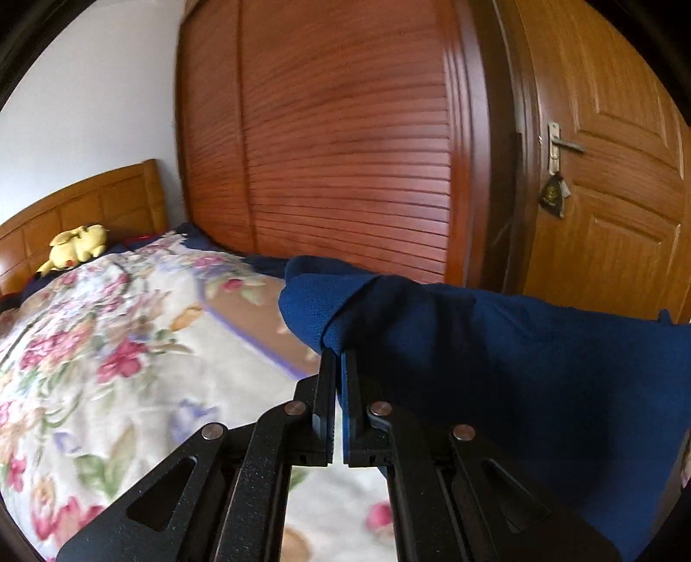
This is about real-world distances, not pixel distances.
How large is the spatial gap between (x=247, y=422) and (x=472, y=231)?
41.7 centimetres

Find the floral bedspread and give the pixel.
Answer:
(108, 368)

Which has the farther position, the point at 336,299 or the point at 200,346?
the point at 200,346

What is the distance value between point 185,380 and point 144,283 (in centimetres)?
52.0

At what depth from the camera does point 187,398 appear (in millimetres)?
310

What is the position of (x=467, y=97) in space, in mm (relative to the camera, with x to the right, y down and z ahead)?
(189, -281, 279)

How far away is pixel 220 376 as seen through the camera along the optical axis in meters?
0.34

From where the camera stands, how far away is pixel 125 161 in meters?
1.11

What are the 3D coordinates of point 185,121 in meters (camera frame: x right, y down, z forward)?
(-0.758, -0.847, 0.977)

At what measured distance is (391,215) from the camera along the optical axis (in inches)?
18.65

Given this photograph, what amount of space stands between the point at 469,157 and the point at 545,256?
0.61 metres

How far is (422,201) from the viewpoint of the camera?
419mm

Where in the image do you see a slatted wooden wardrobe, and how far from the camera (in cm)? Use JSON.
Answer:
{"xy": [345, 151], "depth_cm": 47.7}

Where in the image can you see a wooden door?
[605,194]

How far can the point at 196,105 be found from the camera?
84.9 cm

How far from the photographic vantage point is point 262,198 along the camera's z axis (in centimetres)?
72.6

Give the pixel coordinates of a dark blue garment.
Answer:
[496,354]

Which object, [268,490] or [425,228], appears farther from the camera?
[425,228]

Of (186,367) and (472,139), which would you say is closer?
(472,139)

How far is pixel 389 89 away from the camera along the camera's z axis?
359mm

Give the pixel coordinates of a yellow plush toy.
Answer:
[77, 248]

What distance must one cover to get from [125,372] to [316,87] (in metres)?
0.67
